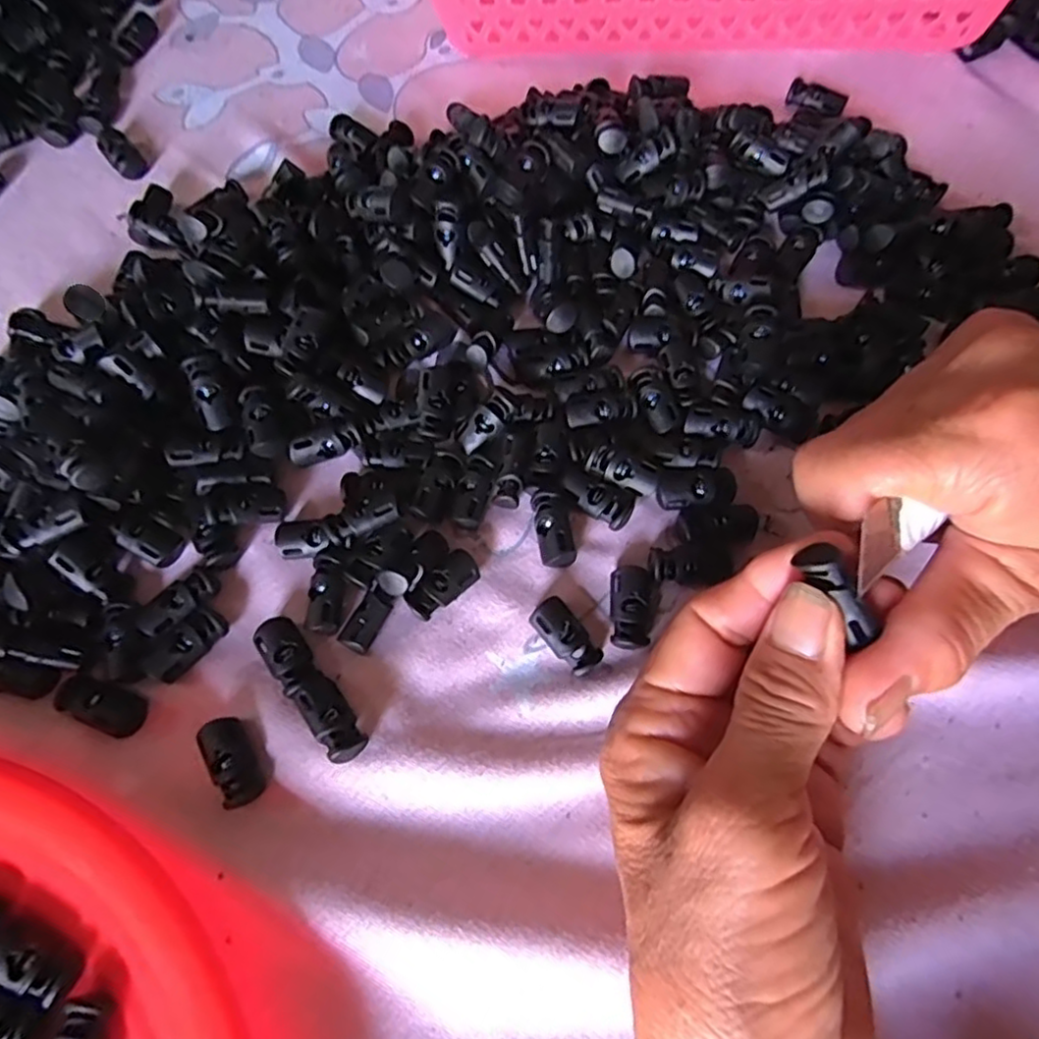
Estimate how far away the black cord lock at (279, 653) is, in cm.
22.4
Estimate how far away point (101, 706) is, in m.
0.216
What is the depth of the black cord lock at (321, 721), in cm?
21.3
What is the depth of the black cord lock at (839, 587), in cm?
16.4
